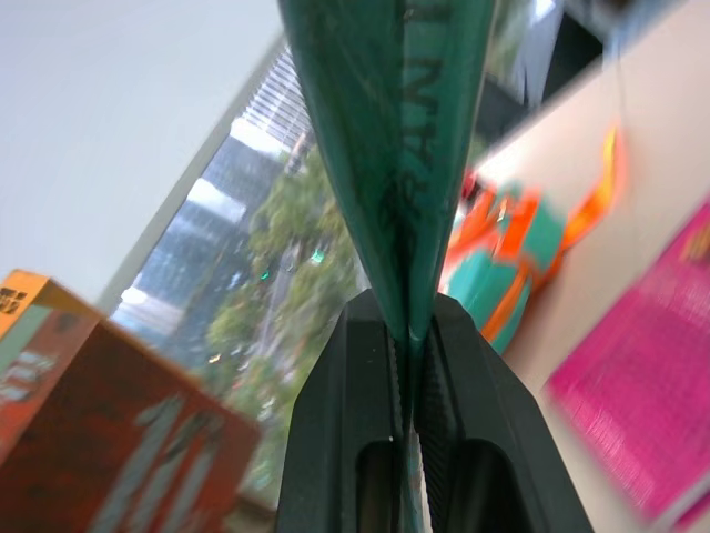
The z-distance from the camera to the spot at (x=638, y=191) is 17.0 inches.
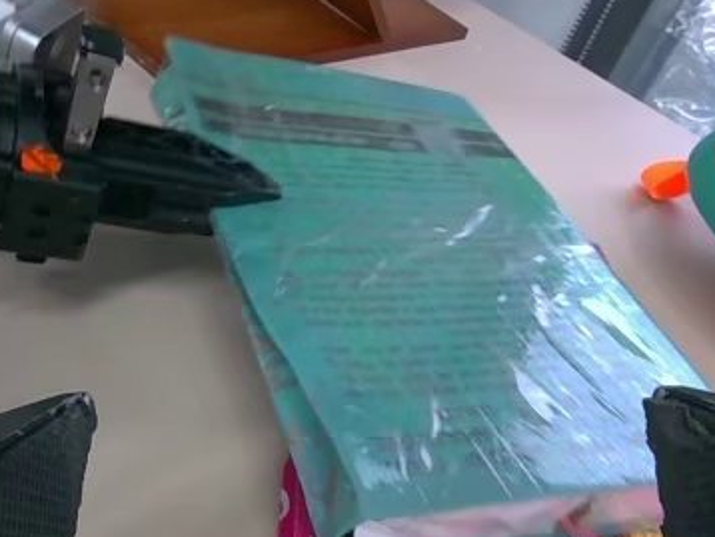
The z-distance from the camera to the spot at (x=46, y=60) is 9.9 inches.
